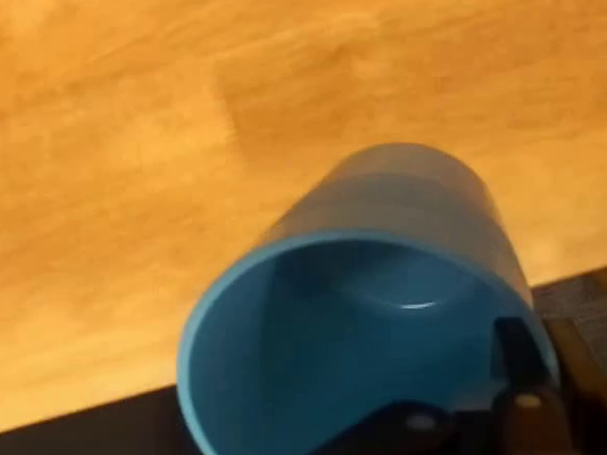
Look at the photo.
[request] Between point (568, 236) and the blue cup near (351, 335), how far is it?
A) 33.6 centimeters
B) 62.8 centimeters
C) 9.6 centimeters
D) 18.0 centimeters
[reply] D
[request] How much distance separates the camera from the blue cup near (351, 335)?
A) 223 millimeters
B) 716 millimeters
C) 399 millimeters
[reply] A
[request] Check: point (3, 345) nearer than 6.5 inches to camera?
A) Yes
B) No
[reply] B
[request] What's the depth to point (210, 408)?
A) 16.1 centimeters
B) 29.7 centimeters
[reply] A
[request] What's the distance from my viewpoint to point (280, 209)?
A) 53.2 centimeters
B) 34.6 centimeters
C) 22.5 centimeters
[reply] B
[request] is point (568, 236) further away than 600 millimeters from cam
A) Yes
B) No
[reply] B
